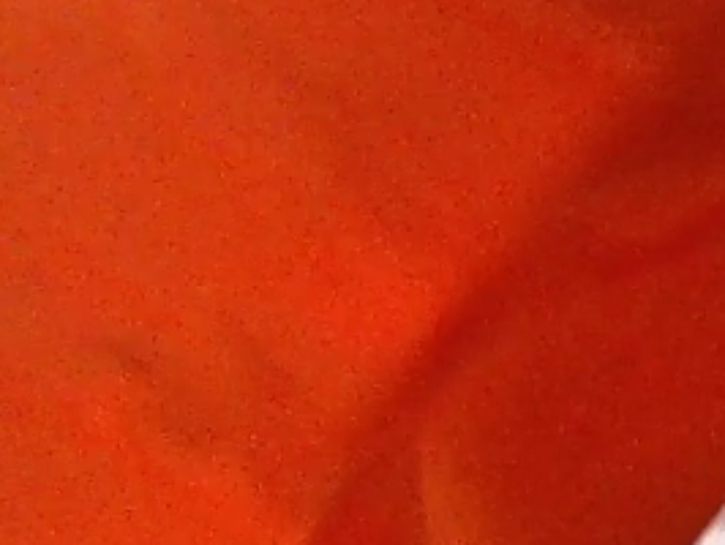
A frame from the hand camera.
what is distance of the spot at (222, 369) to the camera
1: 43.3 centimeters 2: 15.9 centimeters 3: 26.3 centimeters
3

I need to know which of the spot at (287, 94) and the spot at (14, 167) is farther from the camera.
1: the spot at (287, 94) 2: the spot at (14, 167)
2

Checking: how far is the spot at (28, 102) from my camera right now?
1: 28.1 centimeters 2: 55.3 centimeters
1

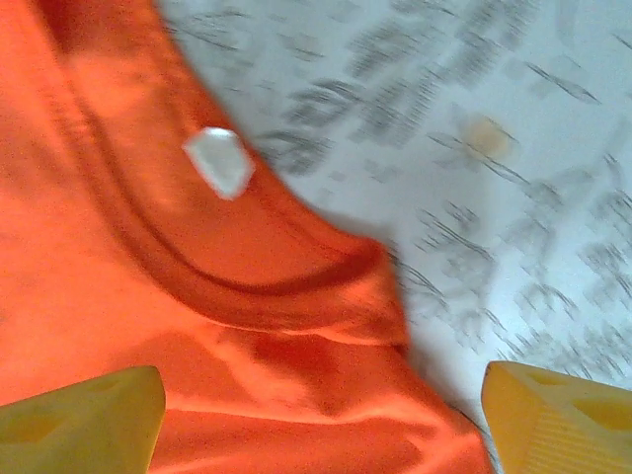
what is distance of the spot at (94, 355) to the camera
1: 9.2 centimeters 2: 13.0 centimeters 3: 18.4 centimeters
3

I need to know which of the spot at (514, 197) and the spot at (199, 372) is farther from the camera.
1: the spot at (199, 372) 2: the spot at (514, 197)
1

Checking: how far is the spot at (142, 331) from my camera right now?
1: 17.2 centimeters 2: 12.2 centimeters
1

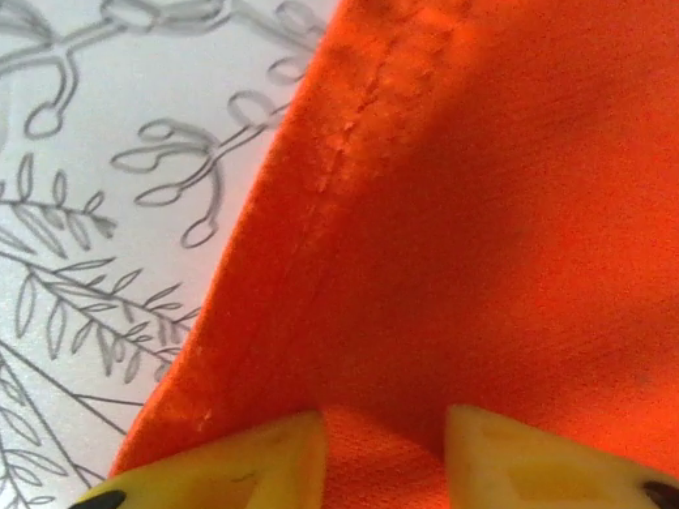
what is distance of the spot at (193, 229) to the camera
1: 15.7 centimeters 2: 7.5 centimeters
2

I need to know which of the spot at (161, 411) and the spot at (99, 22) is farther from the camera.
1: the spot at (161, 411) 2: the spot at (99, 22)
1

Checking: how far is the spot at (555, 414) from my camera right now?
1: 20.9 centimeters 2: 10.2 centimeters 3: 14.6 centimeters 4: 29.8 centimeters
2

